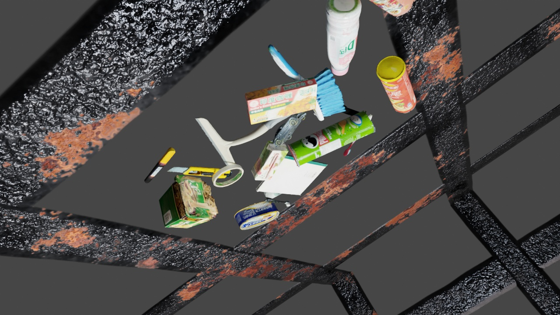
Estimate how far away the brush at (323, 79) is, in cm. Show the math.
Edges: (270, 44), (325, 117)
True span across the view ≈ 20.8 cm
Span in the image = √((325 − 270)² + (117 − 44)²) = 91 px
Focal length ≈ 400 px
Depth = focal length × true span / span in the image = 400 × 20.8 / 91 = 91.4 cm
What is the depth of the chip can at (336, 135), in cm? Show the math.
Edges: (287, 154), (371, 115)
True span across the view ≈ 25.9 cm
Span in the image = √((371 − 287)² + (154 − 115)²) = 93 px
Depth = focal length × true span / span in the image = 400 × 25.9 / 93 = 111.4 cm
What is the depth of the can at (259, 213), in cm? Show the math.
Edges: (237, 222), (276, 207)
True span across the view ≈ 14.0 cm
Span in the image = √((276 − 237)² + (222 − 207)²) = 42 px
Depth = focal length × true span / span in the image = 400 × 14.0 / 42 = 133.3 cm
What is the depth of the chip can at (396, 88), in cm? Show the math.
Edges: (385, 57), (411, 110)
True span across the view ≈ 16.1 cm
Span in the image = √((411 − 385)² + (110 − 57)²) = 59 px
Depth = focal length × true span / span in the image = 400 × 16.1 / 59 = 109.2 cm
